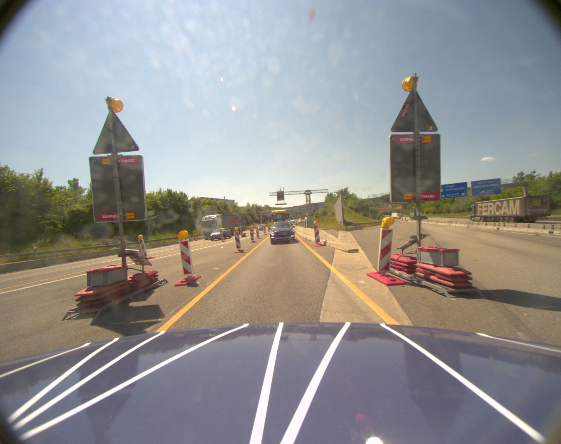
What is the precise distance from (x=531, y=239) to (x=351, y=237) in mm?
10535

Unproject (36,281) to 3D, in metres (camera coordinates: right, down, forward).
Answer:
(-10.86, 2.51, 8.74)

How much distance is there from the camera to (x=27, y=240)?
24.4 metres

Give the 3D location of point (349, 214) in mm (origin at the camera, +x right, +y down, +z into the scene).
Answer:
(19572, -2907, 56445)

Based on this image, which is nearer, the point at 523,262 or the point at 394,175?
the point at 394,175

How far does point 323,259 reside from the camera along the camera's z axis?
802 cm

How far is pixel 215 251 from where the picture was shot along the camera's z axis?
46.6 ft

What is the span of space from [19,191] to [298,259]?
1516 inches

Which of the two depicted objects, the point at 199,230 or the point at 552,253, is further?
the point at 199,230

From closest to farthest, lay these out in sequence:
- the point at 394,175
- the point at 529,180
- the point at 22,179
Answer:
the point at 394,175
the point at 22,179
the point at 529,180

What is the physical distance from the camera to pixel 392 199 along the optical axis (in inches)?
181

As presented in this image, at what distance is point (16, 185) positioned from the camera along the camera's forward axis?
2534 cm

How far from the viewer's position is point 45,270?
1249 centimetres

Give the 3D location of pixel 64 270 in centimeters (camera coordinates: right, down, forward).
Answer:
(-1248, 266, 1135)

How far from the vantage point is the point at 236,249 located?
1470 centimetres

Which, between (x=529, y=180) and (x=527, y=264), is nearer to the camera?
(x=527, y=264)

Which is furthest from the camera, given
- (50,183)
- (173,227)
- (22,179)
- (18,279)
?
(173,227)

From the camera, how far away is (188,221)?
52.2 meters

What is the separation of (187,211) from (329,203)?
45788mm

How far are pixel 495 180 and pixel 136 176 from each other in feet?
215

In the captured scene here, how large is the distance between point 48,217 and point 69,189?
14385mm

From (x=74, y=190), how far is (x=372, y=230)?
170 feet

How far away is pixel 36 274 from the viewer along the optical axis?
11.0 metres
